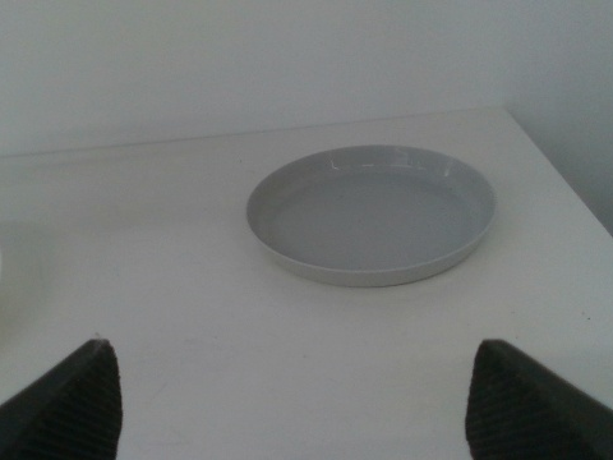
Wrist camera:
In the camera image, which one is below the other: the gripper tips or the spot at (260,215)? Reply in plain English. In the camera image, the gripper tips are below the spot at (260,215).
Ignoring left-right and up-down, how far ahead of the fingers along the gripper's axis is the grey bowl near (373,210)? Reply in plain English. About 33.3 centimetres along the axis.
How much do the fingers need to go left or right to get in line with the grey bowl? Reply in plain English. Estimate: 7.9 centimetres right.
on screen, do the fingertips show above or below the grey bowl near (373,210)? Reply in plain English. In the camera image, the fingertips are below the grey bowl near (373,210).
